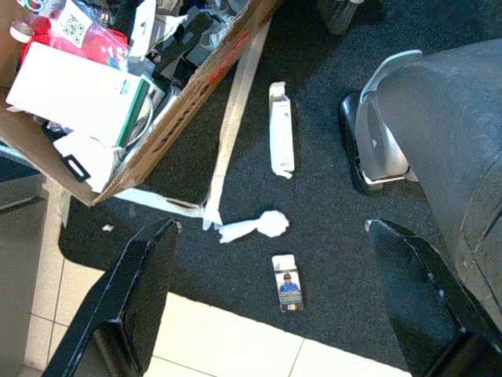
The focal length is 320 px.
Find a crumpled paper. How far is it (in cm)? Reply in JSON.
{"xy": [254, 228], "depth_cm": 62.9}
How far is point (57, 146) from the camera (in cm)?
50.2
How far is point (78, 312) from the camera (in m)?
0.066
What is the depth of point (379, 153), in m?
0.286
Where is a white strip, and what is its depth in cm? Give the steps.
Position in the image: (238, 110)
Edges: (209, 226), (254, 38)
Size in the image = sqrt((254 - 209)**2 + (226 - 38)**2) = 193 px
Physical size ~ 37.7 cm
Distance = focal length * physical size / size in the image = 320 * 37.7 / 193 = 62.5 cm
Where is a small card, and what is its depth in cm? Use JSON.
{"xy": [289, 283], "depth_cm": 64.3}
